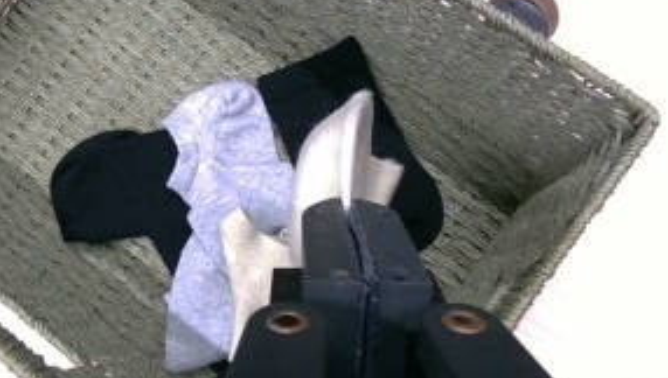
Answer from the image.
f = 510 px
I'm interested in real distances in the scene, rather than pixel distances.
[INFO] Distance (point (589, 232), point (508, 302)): 15.1 centimetres
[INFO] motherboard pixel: not found
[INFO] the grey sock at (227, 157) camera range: 32.8 centimetres
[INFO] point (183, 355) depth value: 30.1 centimetres
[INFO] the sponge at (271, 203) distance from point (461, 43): not found
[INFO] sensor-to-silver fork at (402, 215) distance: not in this picture
